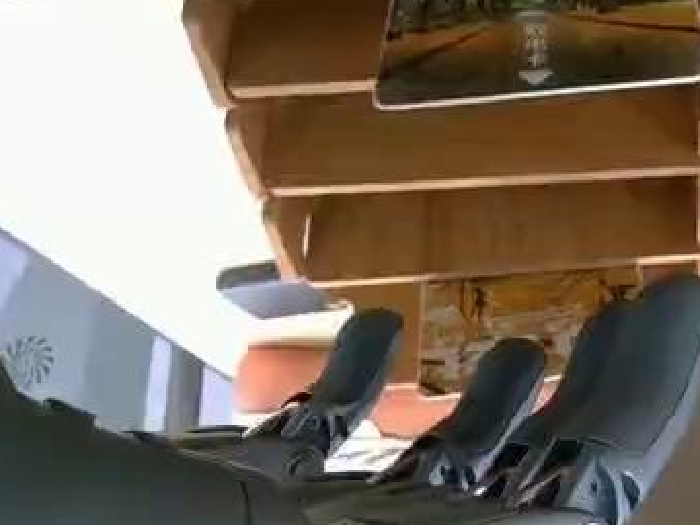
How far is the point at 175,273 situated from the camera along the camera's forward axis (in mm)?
547

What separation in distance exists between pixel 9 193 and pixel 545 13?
37.8 cm

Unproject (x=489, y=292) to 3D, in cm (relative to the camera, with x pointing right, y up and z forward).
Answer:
(3.4, -0.7, 21.5)

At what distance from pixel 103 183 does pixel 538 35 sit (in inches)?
13.62

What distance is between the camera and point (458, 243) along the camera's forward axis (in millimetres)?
220

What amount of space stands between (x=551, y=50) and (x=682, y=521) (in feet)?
0.735

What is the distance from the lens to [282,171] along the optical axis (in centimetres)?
21.3

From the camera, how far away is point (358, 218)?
0.232 m

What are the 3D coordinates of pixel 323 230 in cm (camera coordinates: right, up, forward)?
(-0.6, 0.8, 23.4)

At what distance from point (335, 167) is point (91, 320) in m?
1.385

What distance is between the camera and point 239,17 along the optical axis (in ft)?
0.671

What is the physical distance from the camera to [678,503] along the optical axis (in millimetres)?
310

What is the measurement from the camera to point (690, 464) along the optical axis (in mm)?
317

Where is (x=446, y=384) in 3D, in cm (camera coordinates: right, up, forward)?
(2.2, -2.7, 19.6)

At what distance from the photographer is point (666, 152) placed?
0.618ft

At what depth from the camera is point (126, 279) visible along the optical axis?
0.558 meters
